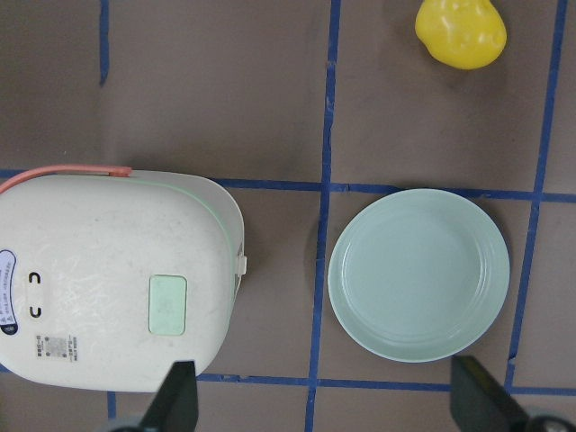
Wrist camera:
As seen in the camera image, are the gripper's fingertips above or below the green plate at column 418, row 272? Below
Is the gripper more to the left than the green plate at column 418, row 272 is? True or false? True
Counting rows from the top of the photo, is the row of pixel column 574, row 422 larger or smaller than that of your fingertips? Larger
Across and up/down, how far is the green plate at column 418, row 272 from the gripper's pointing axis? Right 5.3 inches and down 1.7 inches
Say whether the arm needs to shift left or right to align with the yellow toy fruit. right
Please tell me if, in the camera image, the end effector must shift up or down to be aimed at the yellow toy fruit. up
